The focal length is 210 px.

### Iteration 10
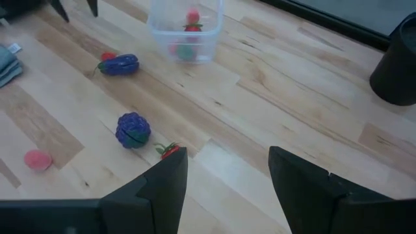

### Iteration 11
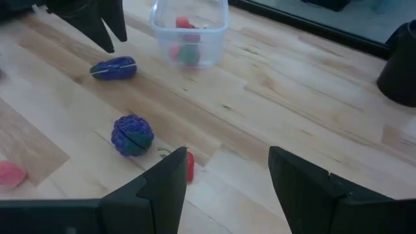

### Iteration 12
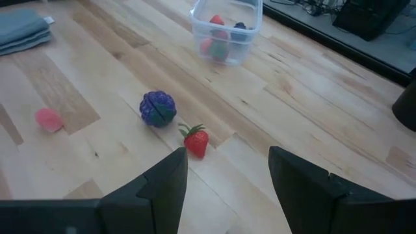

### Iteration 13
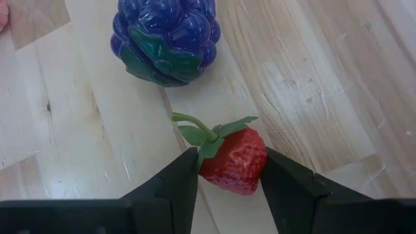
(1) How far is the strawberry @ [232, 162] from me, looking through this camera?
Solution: 3.5 inches
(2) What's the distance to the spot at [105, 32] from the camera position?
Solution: 5.3 inches
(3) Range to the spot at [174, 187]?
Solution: 2.5 inches
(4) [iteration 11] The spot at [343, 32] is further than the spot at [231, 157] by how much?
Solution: 6.8 inches
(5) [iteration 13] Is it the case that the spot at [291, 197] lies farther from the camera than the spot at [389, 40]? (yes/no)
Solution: no
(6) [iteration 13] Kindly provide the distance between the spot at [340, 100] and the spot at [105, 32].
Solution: 5.7 inches
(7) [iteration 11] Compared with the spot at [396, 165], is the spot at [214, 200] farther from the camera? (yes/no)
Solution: no
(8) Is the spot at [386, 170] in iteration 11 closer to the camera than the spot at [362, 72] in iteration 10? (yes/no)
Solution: yes
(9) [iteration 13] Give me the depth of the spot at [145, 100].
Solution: 5.0 inches
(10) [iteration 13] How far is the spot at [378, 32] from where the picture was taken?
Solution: 4.2 inches
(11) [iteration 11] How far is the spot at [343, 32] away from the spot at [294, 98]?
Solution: 9.3 inches
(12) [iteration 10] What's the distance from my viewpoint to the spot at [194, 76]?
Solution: 15.7 inches
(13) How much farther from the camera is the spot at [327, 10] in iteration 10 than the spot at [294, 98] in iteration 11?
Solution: 4.4 inches
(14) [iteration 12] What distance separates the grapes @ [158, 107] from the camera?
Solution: 10.8 inches
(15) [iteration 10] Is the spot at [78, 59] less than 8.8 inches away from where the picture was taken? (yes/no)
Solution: no
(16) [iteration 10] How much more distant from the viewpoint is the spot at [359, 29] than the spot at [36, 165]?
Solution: 5.5 inches
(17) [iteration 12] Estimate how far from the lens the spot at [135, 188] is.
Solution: 2.5 inches
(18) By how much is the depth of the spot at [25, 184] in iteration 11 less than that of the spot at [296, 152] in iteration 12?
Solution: 2.4 inches
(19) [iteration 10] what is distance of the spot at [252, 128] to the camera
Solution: 13.6 inches
